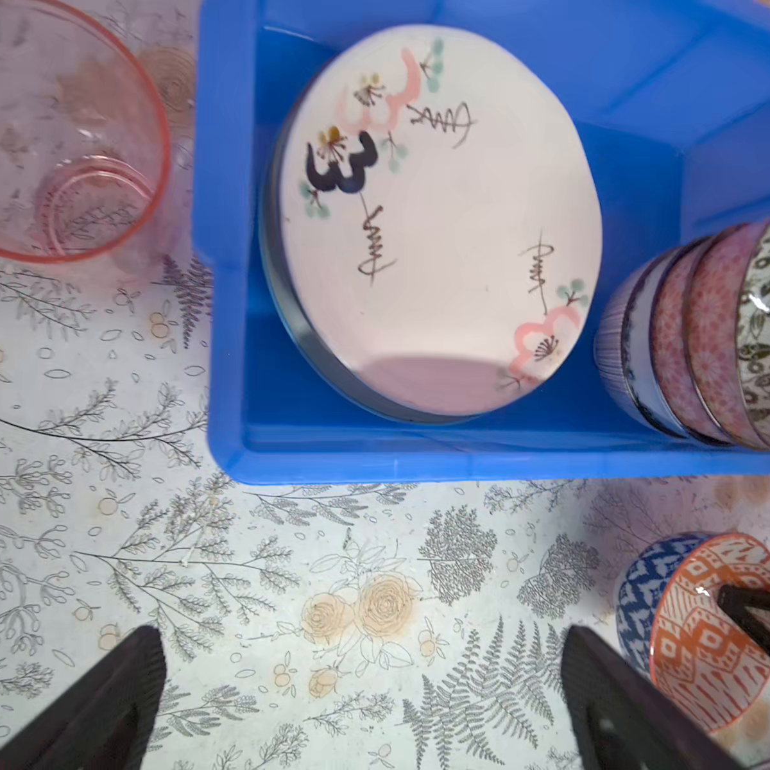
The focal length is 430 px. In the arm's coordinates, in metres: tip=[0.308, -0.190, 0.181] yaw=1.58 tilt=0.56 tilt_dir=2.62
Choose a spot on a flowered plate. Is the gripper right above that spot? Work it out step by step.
Flowered plate: pixel (432, 226)
Where the gripper would land: (273, 497)
Error right in the image ~ 0.087 m
Error up in the image ~ 0.150 m
Image right, in the arm's axes = (cos(yaw), sin(yaw)) = (cos(1.58), sin(1.58)) = (-0.009, 1.000)
Image up, in the arm's axes = (-sin(yaw), cos(yaw)) = (-1.000, -0.009)
Move = error right * image right + error up * image up = 0.087 * (-0.009, 1.000) + 0.150 * (-1.000, -0.009) = (-0.151, 0.086) m
Target = tip + move = (0.308, -0.190) + (-0.151, 0.086) = (0.157, -0.104) m
Distance to move = sqrt((-0.151)**2 + 0.086**2) = 0.174 m
Lined up (within 0.02 m)? 0.174 >= 0.02, so no
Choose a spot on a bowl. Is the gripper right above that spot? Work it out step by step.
Bowl: pixel (25, 180)
Where the gripper would land: (273, 497)
Error right in the image ~ -0.124 m
Error up in the image ~ 0.157 m
Image right, in the arm's axes = (cos(yaw), sin(yaw)) = (cos(1.58), sin(1.58)) = (-0.009, 1.000)
Image up, in the arm's axes = (-sin(yaw), cos(yaw)) = (-1.000, -0.009)
Move = error right * image right + error up * image up = -0.124 * (-0.009, 1.000) + 0.157 * (-1.000, -0.009) = (-0.156, -0.125) m
Target = tip + move = (0.308, -0.190) + (-0.156, -0.125) = (0.152, -0.315) m
Distance to move = sqrt((-0.156)**2 + (-0.125)**2) = 0.200 m
Lined up (within 0.02 m)? 0.200 >= 0.02, so no
